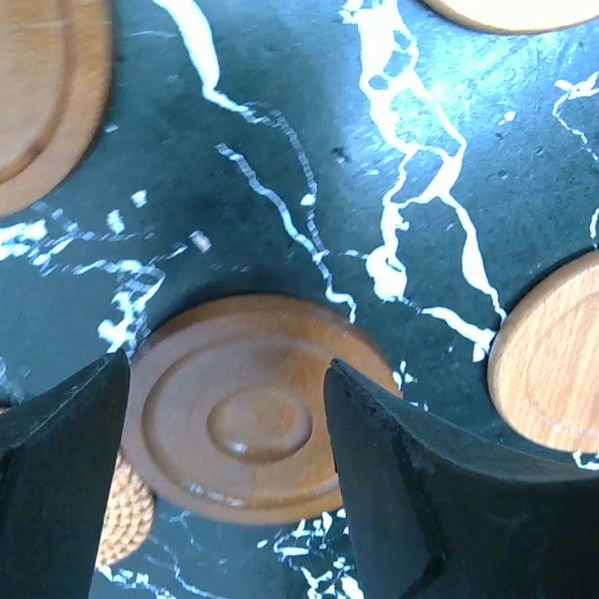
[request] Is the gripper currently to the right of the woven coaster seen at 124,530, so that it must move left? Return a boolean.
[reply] True
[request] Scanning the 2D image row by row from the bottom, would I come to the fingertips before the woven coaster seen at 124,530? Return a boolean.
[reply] False
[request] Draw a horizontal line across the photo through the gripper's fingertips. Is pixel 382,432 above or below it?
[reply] Below
